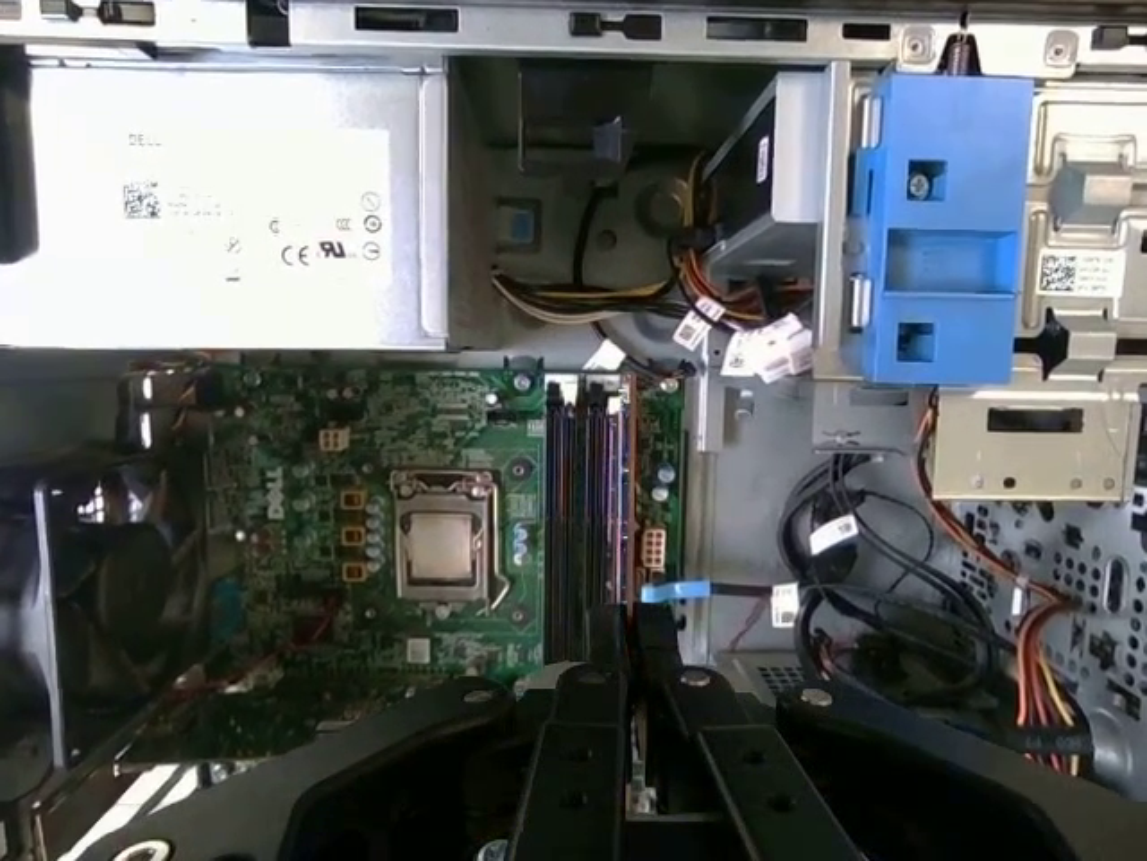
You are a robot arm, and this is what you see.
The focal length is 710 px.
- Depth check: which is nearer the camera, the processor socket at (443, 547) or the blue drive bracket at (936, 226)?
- The blue drive bracket
